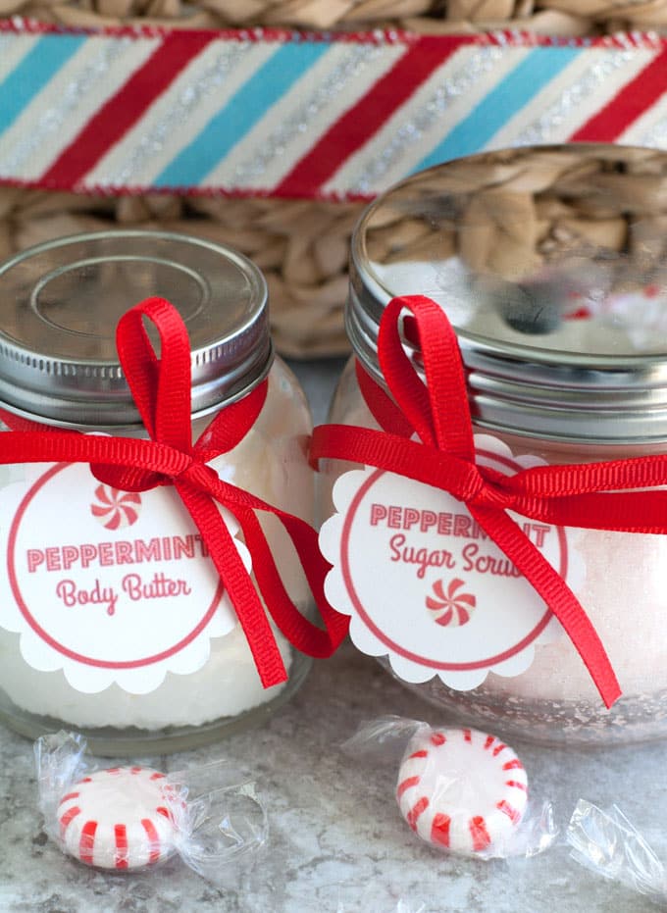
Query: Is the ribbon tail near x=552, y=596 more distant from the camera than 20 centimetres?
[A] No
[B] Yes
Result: B
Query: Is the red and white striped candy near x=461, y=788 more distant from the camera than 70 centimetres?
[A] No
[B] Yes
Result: A
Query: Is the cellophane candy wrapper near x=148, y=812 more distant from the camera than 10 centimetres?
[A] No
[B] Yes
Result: B
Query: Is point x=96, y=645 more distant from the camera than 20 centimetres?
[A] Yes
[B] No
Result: A
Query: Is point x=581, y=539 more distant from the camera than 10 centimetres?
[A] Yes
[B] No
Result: A
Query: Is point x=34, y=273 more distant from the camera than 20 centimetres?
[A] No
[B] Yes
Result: B
